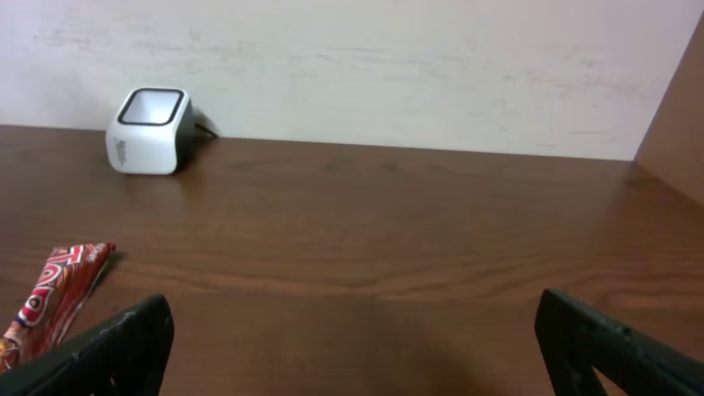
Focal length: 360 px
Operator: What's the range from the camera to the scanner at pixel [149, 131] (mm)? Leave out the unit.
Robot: 448
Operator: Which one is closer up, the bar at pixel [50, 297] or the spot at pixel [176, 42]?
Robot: bar at pixel [50, 297]
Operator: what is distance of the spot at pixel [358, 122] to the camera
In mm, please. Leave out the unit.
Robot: 585
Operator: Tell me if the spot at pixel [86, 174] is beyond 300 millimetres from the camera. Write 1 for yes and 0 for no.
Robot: 1
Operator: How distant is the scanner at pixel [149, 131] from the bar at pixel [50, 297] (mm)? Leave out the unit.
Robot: 250
